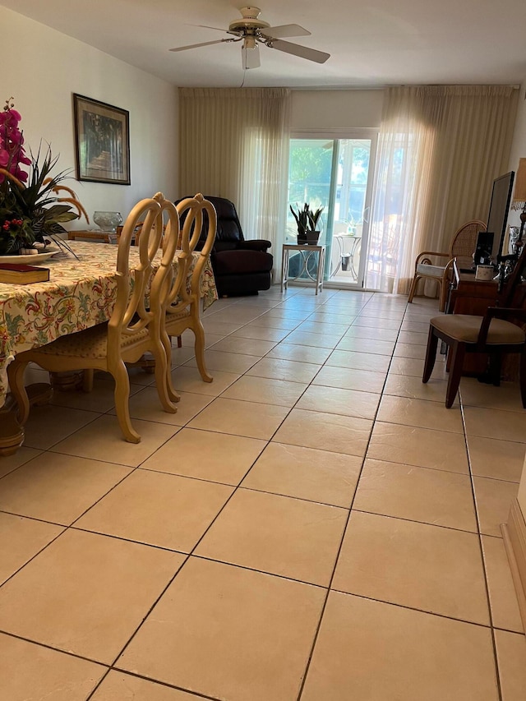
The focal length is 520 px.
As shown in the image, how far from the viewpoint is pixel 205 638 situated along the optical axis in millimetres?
1247

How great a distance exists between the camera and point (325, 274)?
712cm

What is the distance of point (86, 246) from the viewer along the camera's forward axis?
304cm

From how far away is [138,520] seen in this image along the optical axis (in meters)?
1.70

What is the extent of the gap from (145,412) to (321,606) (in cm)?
146

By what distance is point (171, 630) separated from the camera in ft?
4.16

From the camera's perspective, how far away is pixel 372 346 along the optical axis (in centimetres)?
402

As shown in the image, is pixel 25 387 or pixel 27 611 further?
pixel 25 387

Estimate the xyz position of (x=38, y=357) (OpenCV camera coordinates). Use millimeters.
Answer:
(-926, 27, 2141)

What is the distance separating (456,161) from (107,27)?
399 cm

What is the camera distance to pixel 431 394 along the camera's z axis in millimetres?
2984

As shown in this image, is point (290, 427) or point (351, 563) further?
point (290, 427)

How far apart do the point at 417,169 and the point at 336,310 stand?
2.19 metres

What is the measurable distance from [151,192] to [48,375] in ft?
12.8

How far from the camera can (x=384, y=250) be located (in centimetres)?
655

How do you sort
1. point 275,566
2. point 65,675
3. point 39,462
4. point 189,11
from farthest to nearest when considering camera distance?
point 189,11 → point 39,462 → point 275,566 → point 65,675

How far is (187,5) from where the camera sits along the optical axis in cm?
378

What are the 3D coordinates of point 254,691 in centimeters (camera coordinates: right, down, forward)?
(-2, 73, 112)

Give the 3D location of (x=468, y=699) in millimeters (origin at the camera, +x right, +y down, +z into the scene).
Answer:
(442, 750, 1116)

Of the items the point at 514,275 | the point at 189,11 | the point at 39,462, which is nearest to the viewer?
the point at 39,462

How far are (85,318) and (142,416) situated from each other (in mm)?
727

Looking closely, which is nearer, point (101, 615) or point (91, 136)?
point (101, 615)

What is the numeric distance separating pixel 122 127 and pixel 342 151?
2726 millimetres
